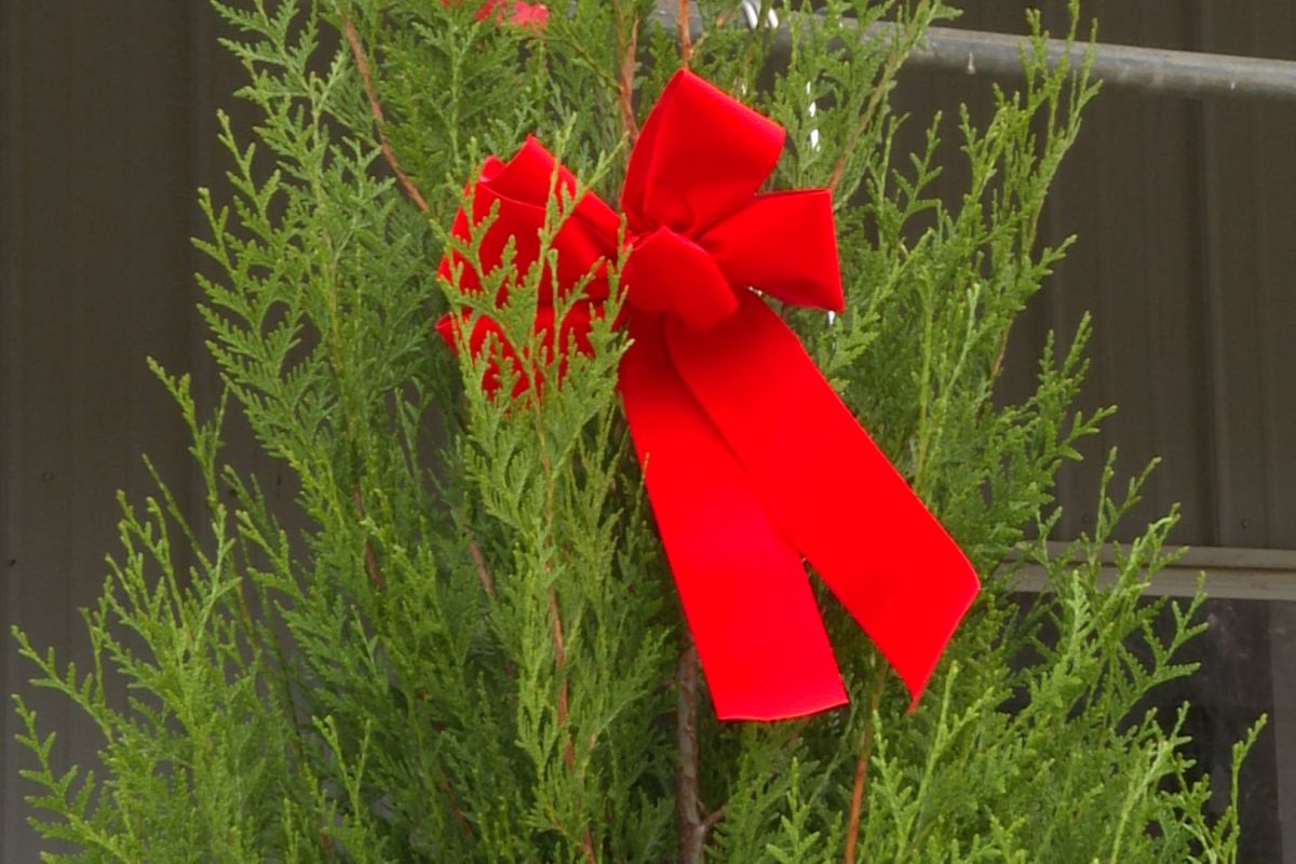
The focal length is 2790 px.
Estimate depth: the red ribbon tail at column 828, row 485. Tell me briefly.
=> It's about 1.36 m away.
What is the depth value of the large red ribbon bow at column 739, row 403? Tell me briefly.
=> Estimated at 1.39 m.
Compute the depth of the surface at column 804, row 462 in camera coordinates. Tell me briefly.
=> Looks like 1.37 m.
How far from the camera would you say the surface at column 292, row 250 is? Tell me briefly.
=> 1.45 m from the camera.
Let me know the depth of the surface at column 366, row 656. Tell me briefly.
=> Close to 1.39 m.
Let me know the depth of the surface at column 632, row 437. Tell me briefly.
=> The surface at column 632, row 437 sits about 1.40 m away.
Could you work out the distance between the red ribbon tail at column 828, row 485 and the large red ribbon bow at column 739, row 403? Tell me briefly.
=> 0.06 m
